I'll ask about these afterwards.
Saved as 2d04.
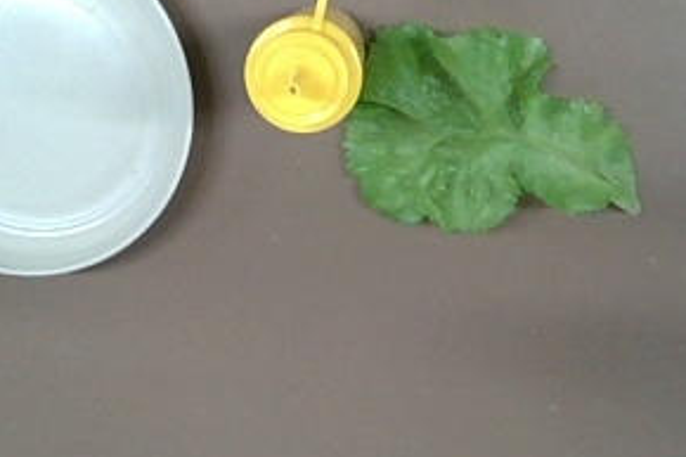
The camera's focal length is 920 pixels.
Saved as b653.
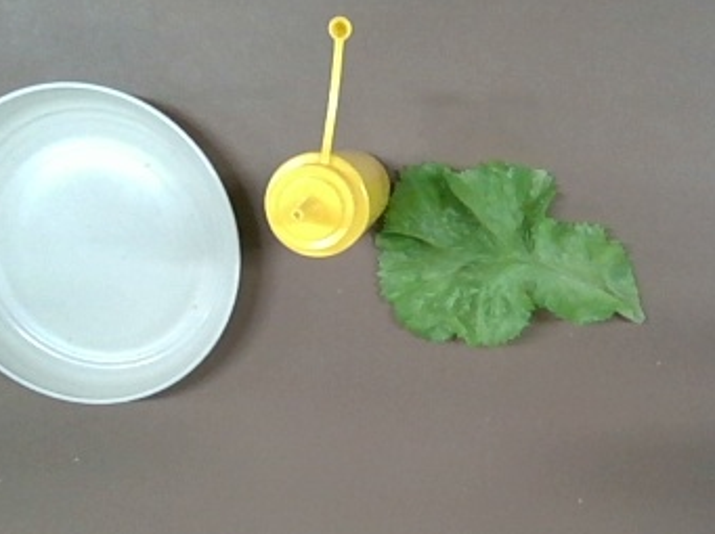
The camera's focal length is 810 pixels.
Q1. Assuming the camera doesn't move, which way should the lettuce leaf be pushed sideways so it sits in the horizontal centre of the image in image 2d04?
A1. left

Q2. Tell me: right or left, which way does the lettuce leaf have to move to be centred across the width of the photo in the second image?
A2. left

